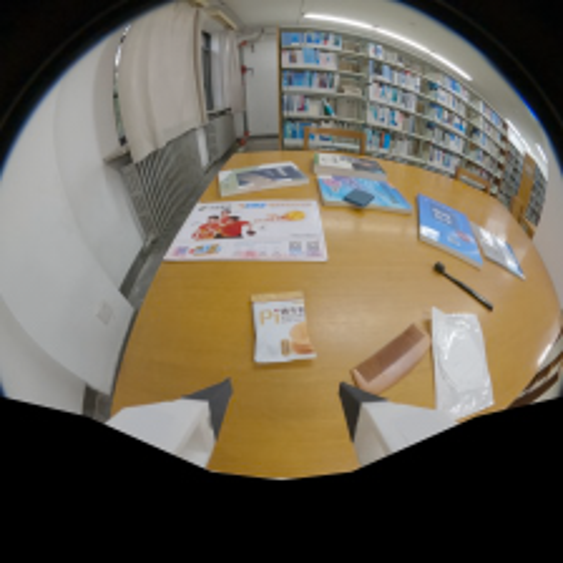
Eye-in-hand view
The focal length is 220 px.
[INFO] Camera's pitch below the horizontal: 49 degrees
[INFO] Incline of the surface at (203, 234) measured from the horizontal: 0 degrees
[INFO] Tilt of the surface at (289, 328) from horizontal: 4 degrees
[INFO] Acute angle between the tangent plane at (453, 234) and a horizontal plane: 1 degree
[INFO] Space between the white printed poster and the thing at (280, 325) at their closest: 8.6 cm
